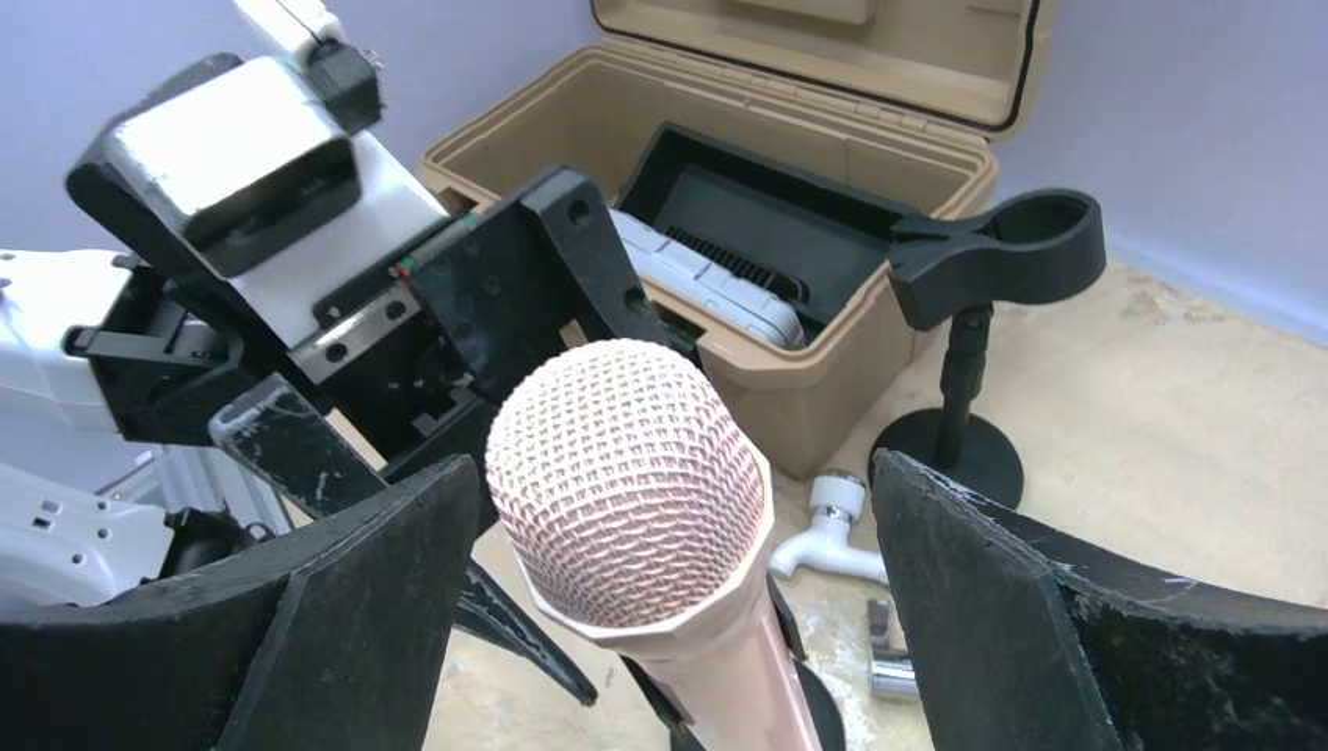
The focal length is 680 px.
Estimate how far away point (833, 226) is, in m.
0.585
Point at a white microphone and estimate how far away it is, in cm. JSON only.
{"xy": [624, 465], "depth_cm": 10.4}
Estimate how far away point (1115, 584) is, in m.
0.078
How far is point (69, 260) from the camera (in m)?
0.269
